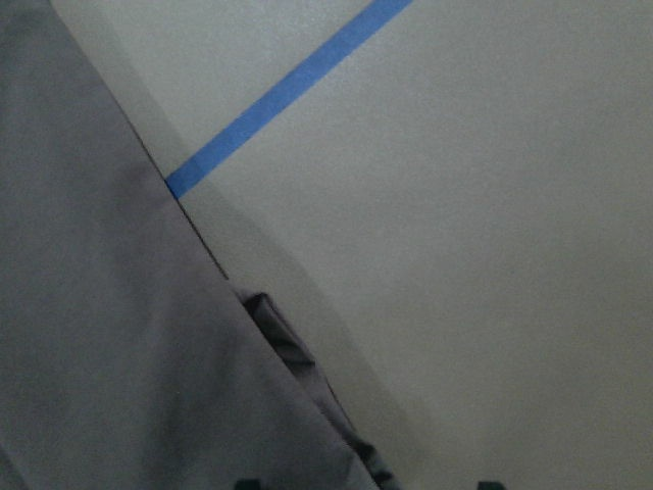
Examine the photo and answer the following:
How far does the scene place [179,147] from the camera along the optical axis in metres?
0.185

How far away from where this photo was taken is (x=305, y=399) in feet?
0.534

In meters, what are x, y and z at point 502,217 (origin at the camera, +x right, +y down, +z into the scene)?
(0.059, -0.009, 0.159)

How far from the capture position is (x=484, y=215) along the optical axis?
0.160 metres

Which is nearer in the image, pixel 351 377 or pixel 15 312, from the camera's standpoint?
pixel 351 377

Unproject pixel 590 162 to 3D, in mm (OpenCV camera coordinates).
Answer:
(86, -27, 155)

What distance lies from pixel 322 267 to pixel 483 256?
0.055m

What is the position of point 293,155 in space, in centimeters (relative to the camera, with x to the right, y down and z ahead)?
(-1.3, -3.3, 17.5)

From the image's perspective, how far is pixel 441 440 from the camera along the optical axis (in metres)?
0.155

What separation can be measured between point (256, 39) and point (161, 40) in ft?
0.135

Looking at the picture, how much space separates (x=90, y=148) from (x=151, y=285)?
0.199 feet

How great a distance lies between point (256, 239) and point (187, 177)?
38 millimetres

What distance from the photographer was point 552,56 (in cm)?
16.1

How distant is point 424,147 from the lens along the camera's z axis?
166mm

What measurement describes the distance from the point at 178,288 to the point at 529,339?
12.3 centimetres

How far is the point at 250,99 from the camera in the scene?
0.595 ft

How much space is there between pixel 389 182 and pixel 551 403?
0.293ft

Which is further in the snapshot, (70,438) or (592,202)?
(70,438)

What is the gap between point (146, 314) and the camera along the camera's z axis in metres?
0.174

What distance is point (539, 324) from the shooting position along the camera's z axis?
0.501 ft

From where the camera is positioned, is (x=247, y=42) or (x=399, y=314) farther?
(x=247, y=42)
